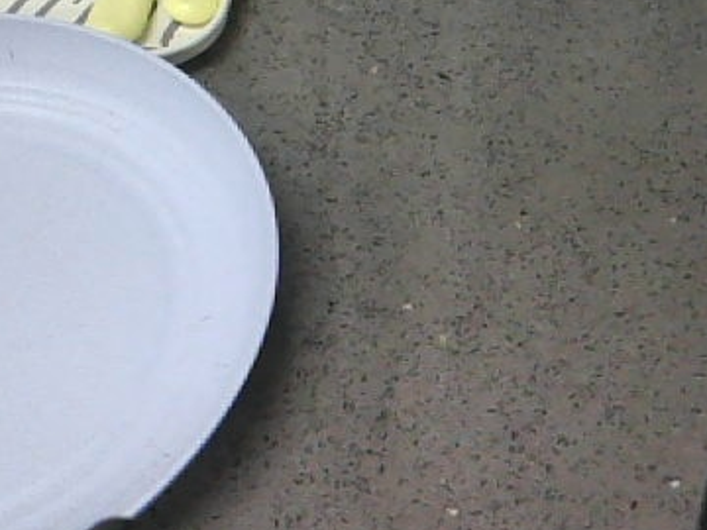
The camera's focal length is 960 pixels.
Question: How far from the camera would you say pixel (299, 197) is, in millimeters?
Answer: 354

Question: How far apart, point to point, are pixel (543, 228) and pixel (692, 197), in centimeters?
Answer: 5.8

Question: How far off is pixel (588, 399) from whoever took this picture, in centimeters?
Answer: 30.3

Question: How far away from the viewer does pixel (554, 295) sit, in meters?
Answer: 0.326

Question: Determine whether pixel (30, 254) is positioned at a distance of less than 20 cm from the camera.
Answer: No

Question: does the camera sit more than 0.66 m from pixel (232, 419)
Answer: No

